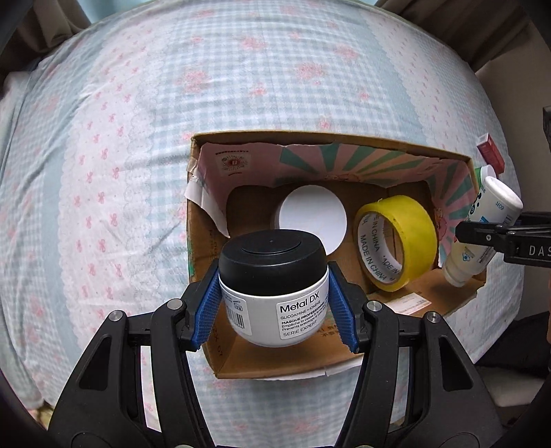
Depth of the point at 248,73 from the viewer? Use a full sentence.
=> The point at 248,73 sits 0.260 meters from the camera.
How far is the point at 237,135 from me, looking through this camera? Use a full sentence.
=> The depth at the point at 237,135 is 0.145 meters.
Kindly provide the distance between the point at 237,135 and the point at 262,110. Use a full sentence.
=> The distance separating the point at 237,135 and the point at 262,110 is roughly 0.133 meters.
